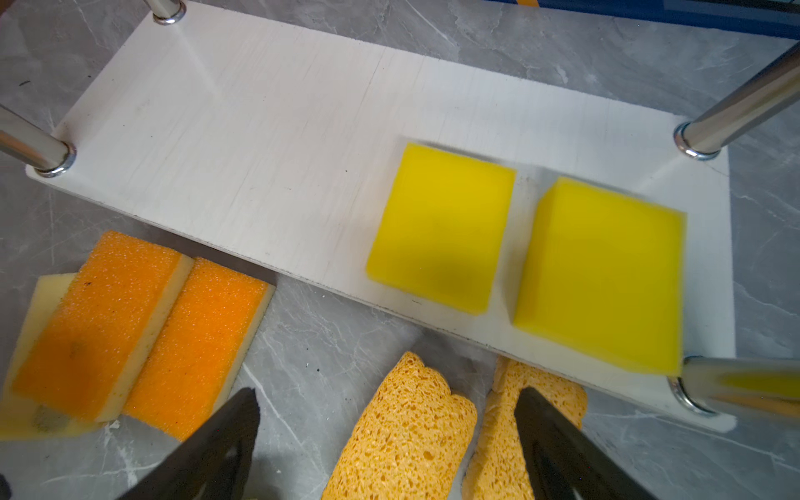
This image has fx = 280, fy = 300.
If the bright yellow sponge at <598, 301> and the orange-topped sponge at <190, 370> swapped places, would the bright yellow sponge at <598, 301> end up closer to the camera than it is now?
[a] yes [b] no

b

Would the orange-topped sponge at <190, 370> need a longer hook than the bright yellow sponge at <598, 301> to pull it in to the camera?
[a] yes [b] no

a

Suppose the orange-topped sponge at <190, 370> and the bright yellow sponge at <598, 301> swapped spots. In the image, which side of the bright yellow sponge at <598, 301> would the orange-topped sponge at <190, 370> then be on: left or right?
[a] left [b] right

b

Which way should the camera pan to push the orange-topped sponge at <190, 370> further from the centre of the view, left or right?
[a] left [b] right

b

